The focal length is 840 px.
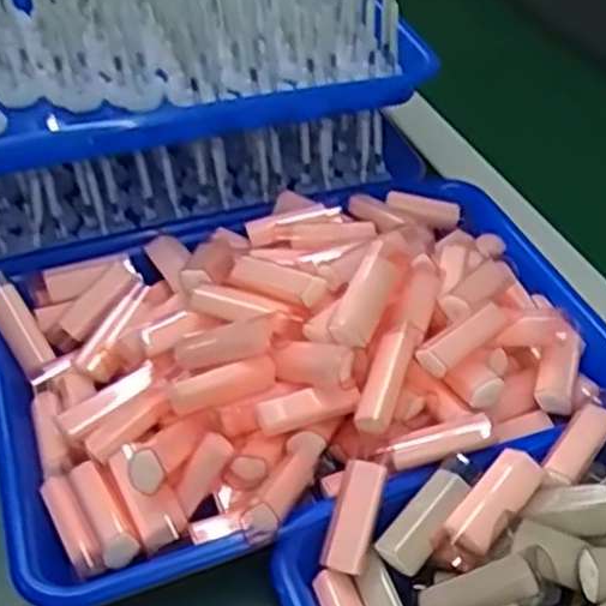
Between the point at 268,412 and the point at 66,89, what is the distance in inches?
11.12

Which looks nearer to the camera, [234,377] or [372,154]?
[234,377]

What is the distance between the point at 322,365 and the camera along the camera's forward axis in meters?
0.405

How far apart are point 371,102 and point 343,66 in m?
0.034

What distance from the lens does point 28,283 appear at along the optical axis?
0.521 m

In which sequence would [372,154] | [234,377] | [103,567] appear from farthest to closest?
1. [372,154]
2. [234,377]
3. [103,567]

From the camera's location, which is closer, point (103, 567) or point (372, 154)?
point (103, 567)

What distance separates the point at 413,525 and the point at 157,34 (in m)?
0.411

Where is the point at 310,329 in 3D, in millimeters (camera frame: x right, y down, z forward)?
(5, 15, 431)

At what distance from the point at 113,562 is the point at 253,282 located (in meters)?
0.162

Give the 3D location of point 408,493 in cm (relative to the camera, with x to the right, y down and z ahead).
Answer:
(5.0, 9.0, 38.5)

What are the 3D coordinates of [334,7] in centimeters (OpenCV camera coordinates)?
(2.4, -19.7, 60.2)

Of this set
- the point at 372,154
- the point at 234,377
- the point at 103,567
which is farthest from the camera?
the point at 372,154

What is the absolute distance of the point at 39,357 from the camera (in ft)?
1.591

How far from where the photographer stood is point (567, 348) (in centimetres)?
43.1

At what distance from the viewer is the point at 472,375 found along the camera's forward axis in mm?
437

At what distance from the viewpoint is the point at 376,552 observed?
366mm

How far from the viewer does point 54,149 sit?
513mm

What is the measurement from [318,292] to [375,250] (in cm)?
3.6

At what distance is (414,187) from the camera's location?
1.880 ft

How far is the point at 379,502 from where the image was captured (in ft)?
1.241

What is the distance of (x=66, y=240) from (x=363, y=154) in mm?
209
